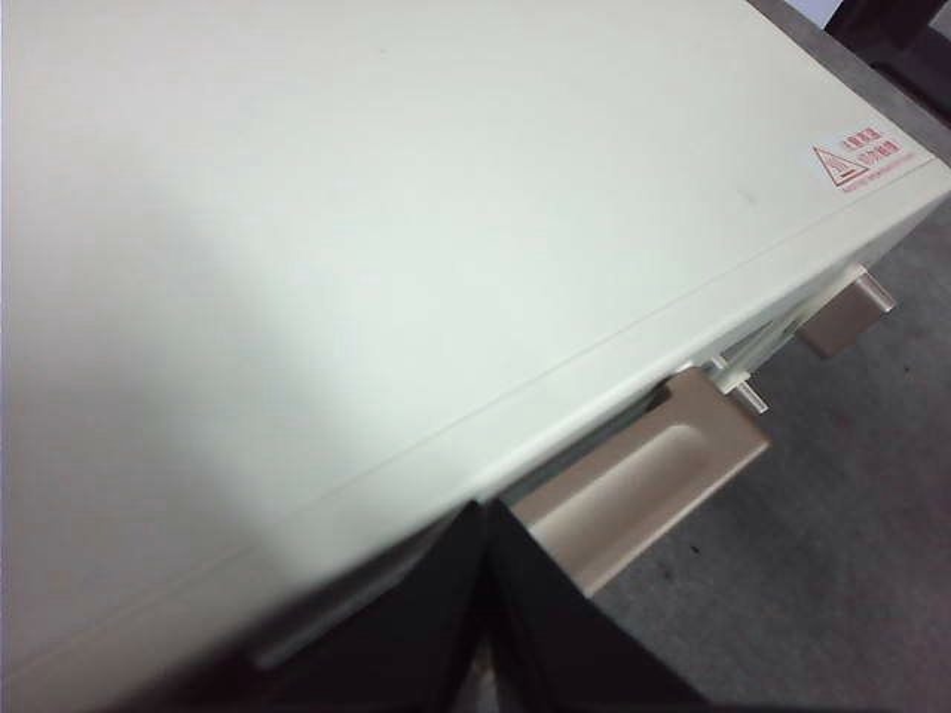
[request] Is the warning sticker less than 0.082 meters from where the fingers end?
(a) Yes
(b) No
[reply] (b) No
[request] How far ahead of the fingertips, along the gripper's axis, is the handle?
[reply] 0.020 meters
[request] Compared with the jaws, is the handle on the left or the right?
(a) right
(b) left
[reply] (a) right
